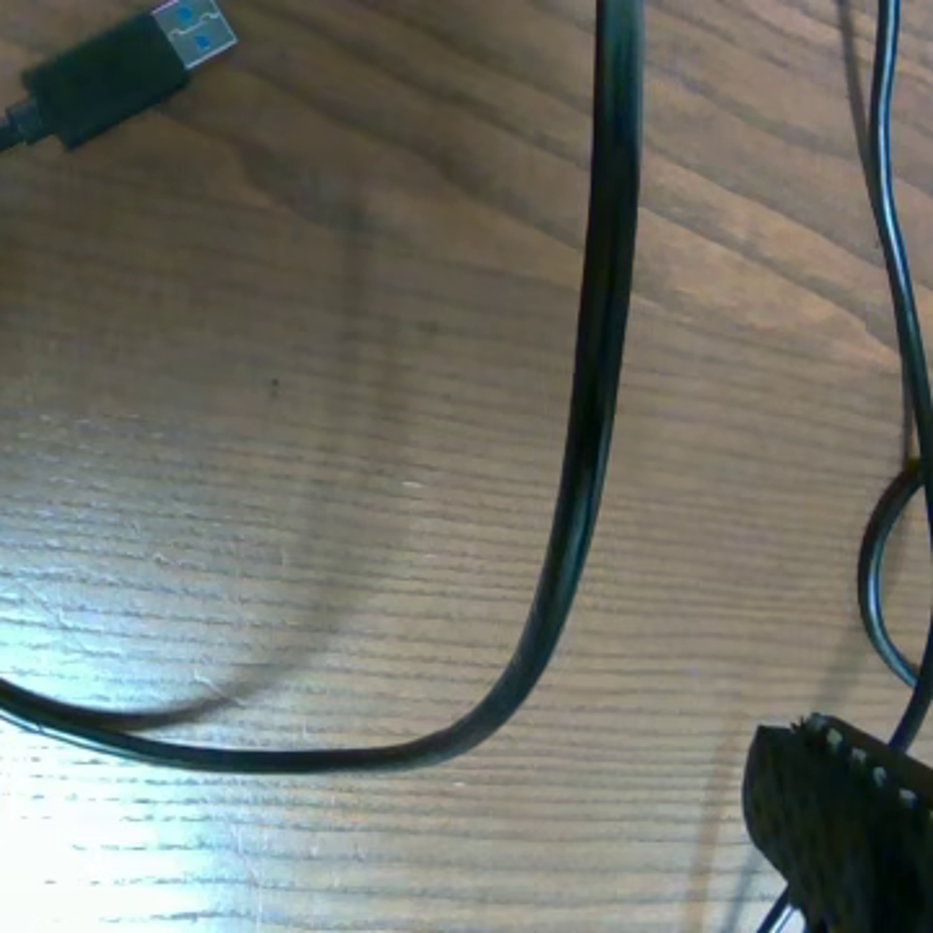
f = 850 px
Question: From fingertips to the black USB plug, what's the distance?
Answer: 13.5 cm.

